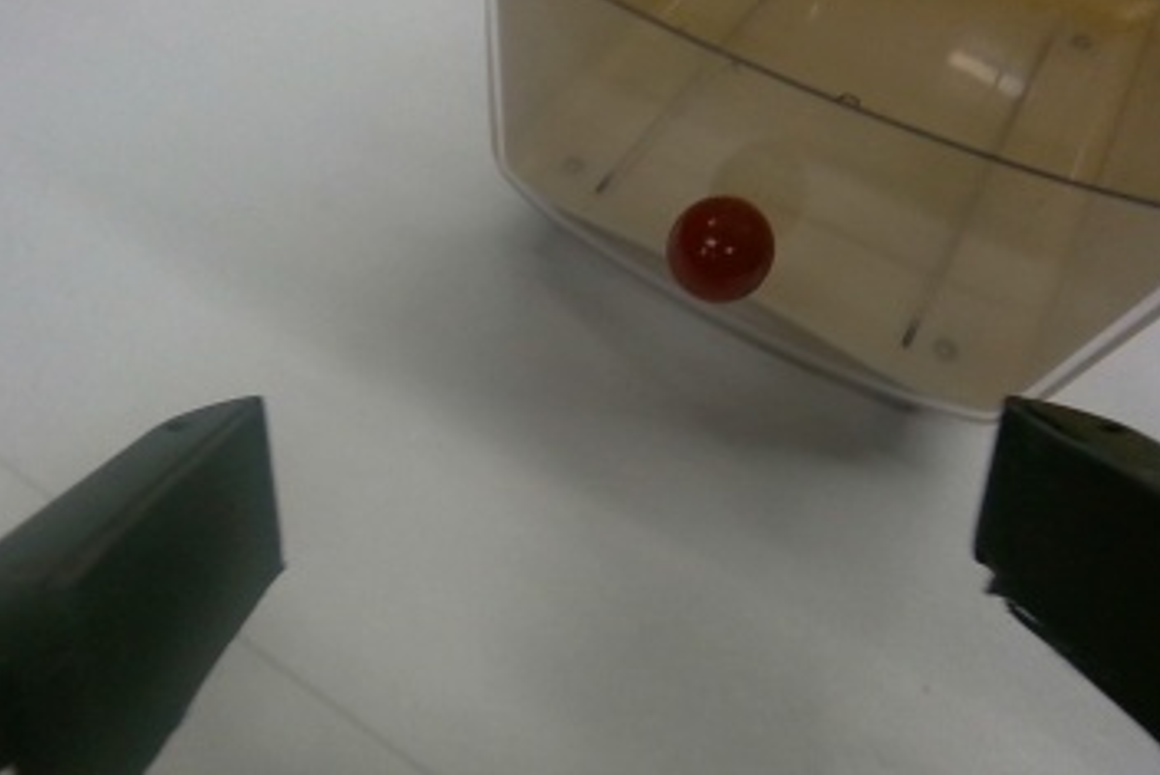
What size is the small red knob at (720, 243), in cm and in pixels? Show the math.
True size ≈ 1.7 cm
Edge pixels: (720, 196), (720, 301)
Size in the image = 301 - 196 = 105 px
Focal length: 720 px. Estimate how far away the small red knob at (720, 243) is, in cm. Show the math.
Depth = focal length × true size / size in the image = 720 × 1.7 / 105 = 11.7 cm
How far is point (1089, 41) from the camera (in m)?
0.208
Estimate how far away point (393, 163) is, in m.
0.199
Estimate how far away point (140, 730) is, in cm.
6.4
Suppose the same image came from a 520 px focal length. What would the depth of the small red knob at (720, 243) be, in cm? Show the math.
Depth = focal length × true size / size in the image = 520 × 1.7 / 105 = 8.4 cm
